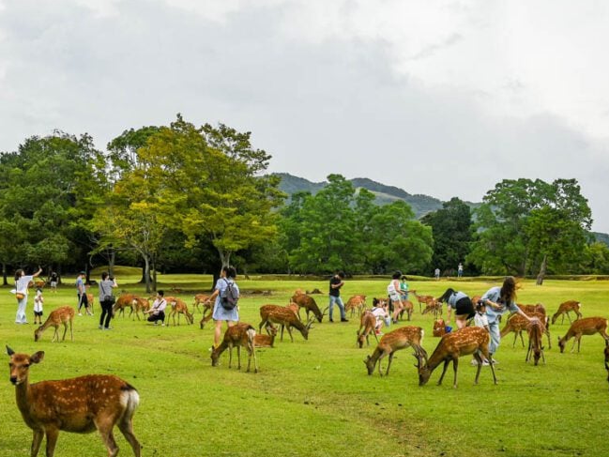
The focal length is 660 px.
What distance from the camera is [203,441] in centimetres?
897

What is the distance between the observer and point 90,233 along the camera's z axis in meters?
54.9

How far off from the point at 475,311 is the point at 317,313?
9792 millimetres

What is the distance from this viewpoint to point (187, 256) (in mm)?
55468

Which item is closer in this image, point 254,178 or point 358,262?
point 254,178

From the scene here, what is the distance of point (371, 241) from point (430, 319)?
47.6 metres

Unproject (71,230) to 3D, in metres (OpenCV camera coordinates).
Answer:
(-20.35, 0.17, 55.80)

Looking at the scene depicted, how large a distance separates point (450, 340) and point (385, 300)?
38.0ft

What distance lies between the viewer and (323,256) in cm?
7349

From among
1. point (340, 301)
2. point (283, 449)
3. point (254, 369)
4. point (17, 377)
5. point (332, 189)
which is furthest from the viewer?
point (332, 189)

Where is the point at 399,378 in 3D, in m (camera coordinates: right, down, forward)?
(2.02, 3.23, 14.39)

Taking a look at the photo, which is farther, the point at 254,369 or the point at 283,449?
the point at 254,369

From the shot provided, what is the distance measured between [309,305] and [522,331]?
768cm

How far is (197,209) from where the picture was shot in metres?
47.3

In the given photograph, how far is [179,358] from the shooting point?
1641 cm

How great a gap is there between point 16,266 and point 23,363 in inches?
2522

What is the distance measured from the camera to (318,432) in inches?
386

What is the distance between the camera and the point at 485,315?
15.2 m

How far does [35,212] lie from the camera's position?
53.9 metres

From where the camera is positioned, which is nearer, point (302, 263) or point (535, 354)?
point (535, 354)

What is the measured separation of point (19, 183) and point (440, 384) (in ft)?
179

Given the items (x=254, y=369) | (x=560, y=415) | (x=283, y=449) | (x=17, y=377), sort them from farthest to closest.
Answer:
(x=254, y=369), (x=560, y=415), (x=283, y=449), (x=17, y=377)

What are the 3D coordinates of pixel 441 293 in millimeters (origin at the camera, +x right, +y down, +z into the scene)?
(8859, 4232, 43927)
